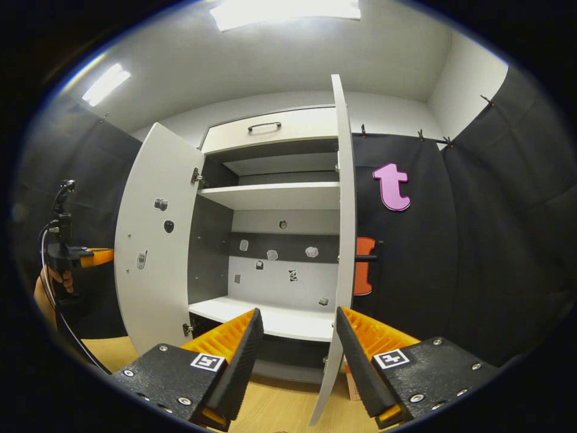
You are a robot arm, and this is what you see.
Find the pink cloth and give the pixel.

not in this picture

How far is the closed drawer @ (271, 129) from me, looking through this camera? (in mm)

593

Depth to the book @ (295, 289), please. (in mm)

not in this picture

